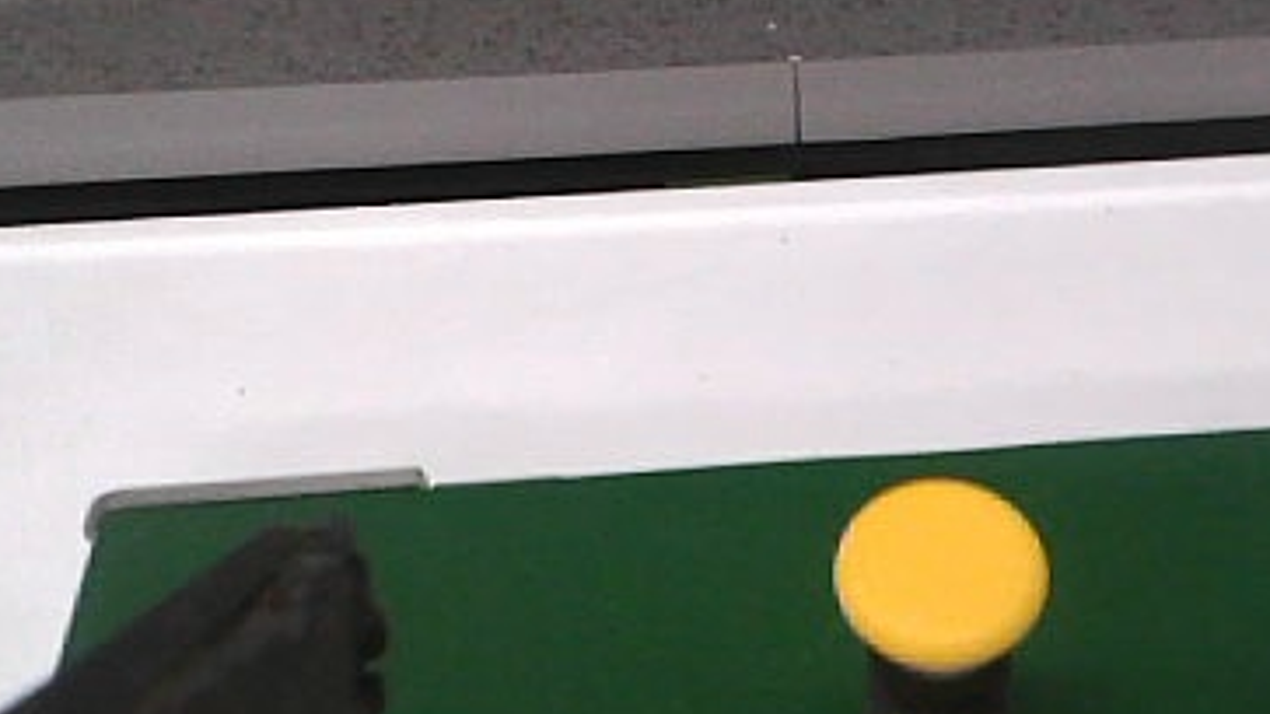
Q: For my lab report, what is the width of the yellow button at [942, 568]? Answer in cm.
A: 4.0 cm
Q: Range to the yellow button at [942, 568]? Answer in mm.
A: 319 mm
